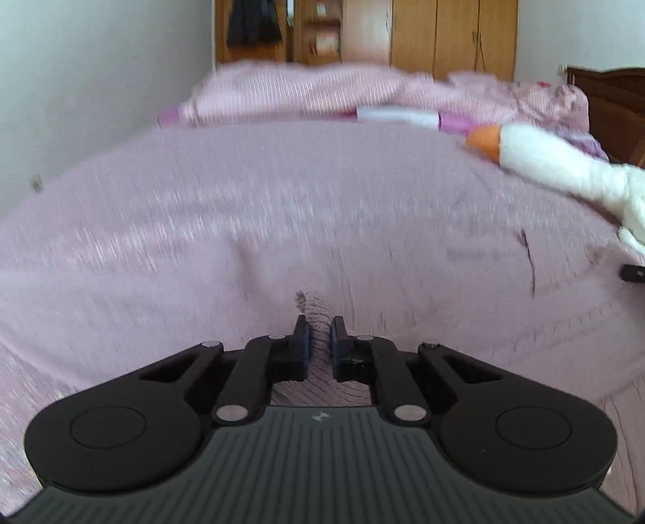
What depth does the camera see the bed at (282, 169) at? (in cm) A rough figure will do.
Around 47cm
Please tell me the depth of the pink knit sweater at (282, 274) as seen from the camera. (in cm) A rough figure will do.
Around 25cm
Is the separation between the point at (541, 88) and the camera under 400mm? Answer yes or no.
No
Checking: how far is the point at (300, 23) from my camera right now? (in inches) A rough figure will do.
Around 94in
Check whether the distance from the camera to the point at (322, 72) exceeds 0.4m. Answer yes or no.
Yes
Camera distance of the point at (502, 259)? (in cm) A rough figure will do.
Around 29cm
